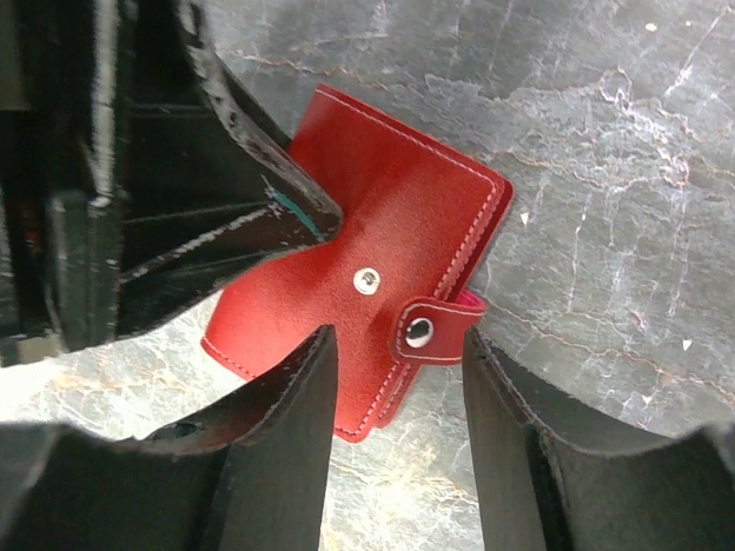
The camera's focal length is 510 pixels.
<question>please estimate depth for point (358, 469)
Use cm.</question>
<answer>20 cm</answer>
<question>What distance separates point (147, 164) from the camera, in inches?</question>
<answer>4 in</answer>
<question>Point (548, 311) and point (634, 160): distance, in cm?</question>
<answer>6 cm</answer>
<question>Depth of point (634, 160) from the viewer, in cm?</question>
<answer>17 cm</answer>
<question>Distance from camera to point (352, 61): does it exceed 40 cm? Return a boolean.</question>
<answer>False</answer>
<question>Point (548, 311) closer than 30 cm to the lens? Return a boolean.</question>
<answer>True</answer>
